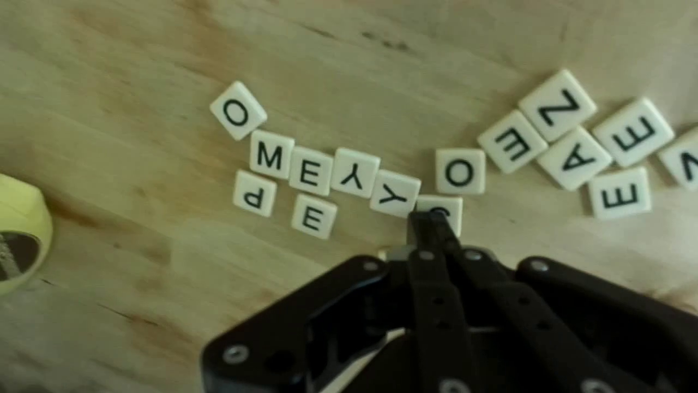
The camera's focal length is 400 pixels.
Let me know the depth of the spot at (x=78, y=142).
7.9 inches.
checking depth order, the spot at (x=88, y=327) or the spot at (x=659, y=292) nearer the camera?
The spot at (x=659, y=292).
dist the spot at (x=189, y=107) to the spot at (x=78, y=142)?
2.7 inches.
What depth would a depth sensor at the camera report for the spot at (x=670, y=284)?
6.4 inches.
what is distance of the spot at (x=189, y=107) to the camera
7.0 inches.
